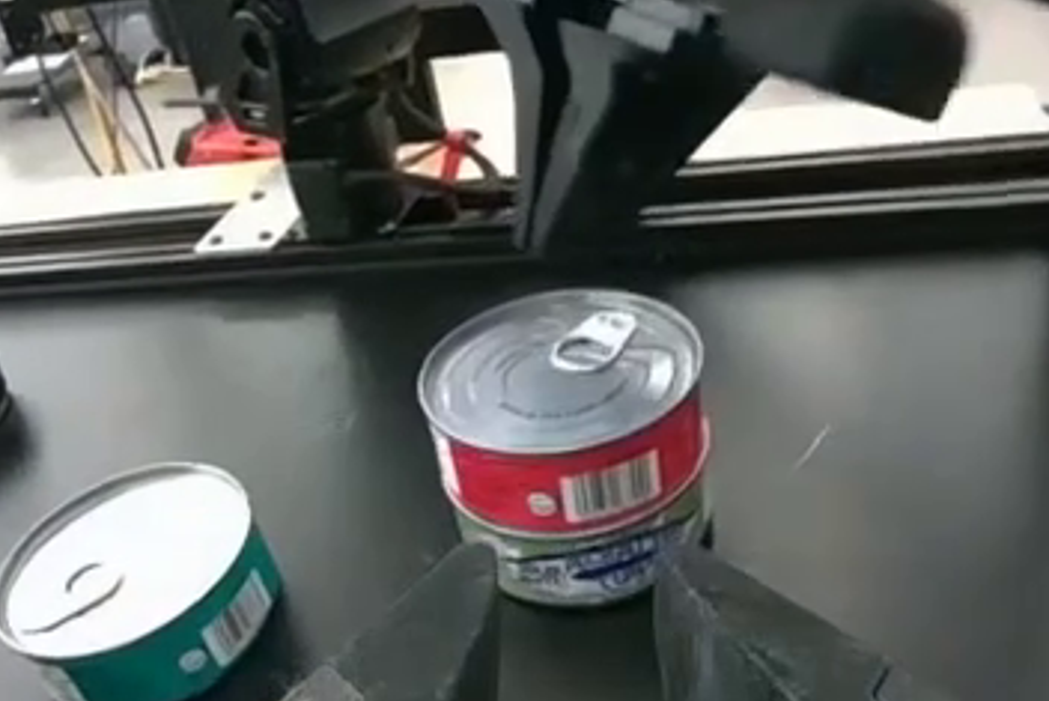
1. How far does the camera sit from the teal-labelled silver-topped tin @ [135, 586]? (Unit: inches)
11.8
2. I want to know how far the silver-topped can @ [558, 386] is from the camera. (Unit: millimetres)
272
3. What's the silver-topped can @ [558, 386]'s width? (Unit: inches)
3.0
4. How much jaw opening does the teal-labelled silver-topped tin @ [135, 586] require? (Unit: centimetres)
7.6
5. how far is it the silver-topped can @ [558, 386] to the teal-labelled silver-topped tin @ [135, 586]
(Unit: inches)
5.8
